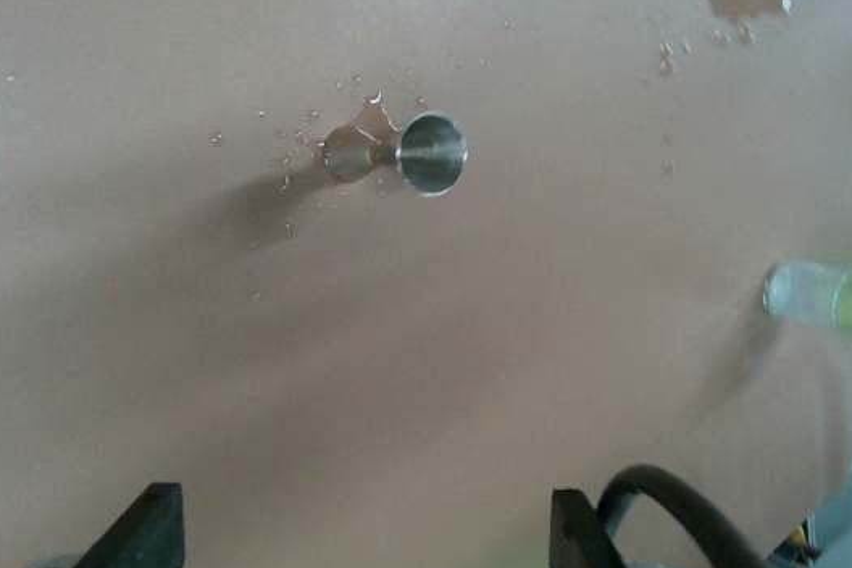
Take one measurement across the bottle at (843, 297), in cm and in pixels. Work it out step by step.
Actual size ≈ 7.1 cm
Opposite edges: (838, 328), (849, 268)
Size in the image = sqrt((849 - 838)^2 + (328 - 268)^2) = 61 px
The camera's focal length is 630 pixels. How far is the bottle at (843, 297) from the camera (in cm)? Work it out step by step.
Distance = focal length * actual size / size in the image = 630 * 7.1 / 61 = 73.3 cm
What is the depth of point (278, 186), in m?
0.44
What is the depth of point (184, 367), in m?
0.43
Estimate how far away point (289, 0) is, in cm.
42.0
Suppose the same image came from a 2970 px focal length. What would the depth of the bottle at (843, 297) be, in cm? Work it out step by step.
Distance = focal length * actual size / size in the image = 2970 * 7.1 / 61 = 345.7 cm
